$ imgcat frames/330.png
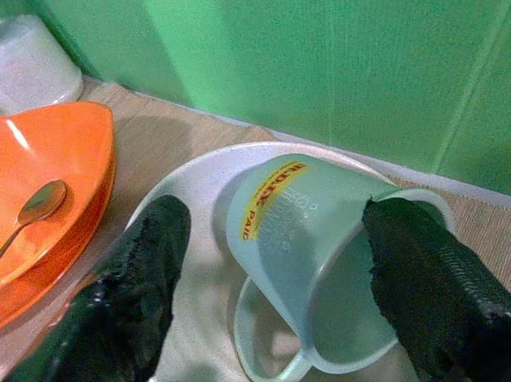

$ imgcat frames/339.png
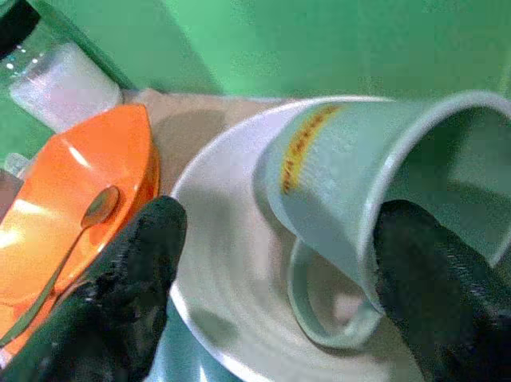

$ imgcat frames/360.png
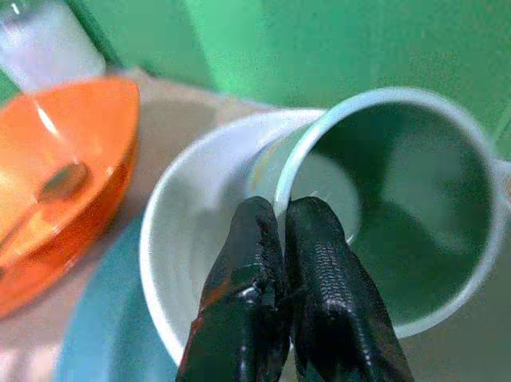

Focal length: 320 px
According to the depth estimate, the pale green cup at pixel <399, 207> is 5.3 in from the camera.
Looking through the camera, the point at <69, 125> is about 11.1 in away.
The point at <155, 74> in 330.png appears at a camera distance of 12.8 in.
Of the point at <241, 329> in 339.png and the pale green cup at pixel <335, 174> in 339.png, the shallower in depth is the pale green cup at pixel <335, 174> in 339.png.
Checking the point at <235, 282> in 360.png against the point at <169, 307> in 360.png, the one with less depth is the point at <235, 282> in 360.png.
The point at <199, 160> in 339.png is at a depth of 6.8 in.
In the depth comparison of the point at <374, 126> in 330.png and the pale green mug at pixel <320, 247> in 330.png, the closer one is the pale green mug at pixel <320, 247> in 330.png.
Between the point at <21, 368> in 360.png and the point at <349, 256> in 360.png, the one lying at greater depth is the point at <21, 368> in 360.png.
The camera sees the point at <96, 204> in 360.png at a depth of 7.7 in.
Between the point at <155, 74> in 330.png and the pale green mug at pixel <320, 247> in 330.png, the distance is 11.0 in.
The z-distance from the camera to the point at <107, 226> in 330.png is 10.7 in.
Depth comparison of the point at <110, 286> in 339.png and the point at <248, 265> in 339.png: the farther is the point at <248, 265> in 339.png.
